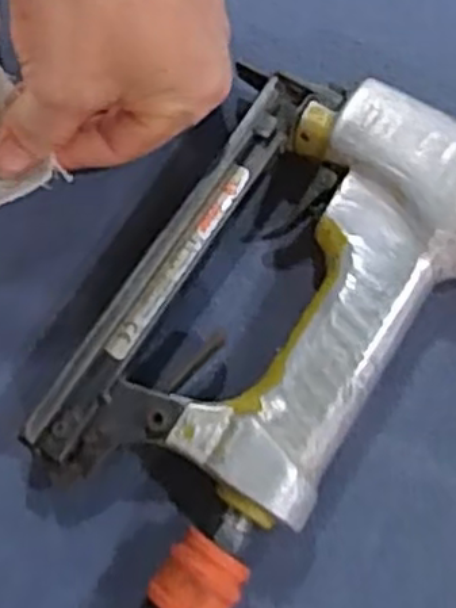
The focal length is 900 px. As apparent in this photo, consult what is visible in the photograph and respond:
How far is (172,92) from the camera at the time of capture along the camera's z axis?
329 mm

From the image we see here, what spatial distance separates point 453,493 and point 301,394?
71 millimetres

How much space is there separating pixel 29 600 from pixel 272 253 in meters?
0.157

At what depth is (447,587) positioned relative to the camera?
34.0 centimetres

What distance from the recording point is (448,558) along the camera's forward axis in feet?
1.125

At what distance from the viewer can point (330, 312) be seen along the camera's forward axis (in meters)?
0.341

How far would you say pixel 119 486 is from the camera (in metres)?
0.354

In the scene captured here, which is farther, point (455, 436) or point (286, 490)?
point (455, 436)

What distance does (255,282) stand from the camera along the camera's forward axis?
371mm

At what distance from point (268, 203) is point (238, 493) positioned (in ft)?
0.402

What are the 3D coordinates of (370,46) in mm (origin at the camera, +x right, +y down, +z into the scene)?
(65, -118, 399)

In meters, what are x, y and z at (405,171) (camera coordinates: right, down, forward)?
(0.069, -0.051, 0.343)

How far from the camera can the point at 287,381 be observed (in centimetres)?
33.4

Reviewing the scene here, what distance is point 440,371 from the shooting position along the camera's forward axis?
0.361m

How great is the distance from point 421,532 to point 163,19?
208mm

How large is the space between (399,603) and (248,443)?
8.0cm

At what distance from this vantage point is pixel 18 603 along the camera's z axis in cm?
34.5

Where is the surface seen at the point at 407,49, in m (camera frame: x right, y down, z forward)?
(0.083, -0.116, 0.398)

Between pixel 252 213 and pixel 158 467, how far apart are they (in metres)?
0.109
